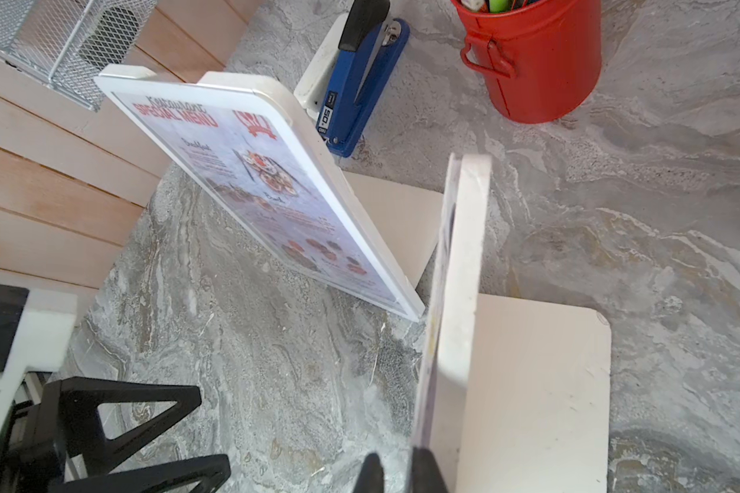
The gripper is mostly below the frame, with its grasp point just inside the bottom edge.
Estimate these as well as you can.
TCP advance needed to reach the blue stapler at [361, 66] (meters) = 0.37
the blue stapler at [361, 66] left-right offset relative to the gripper (meters; count left as positive) = +0.04
vertical error from the gripper's centerline to the red pencil cup at [533, 40], wrist view (meters; count down as positive) = -0.09
Gripper-view vertical move to the blue stapler at [361, 66] = up
hand lateral shift for the red pencil cup at [533, 40] (meters; positive means left) = -0.08
fingertip plane to the red pencil cup at [533, 40] (meters) = 0.22
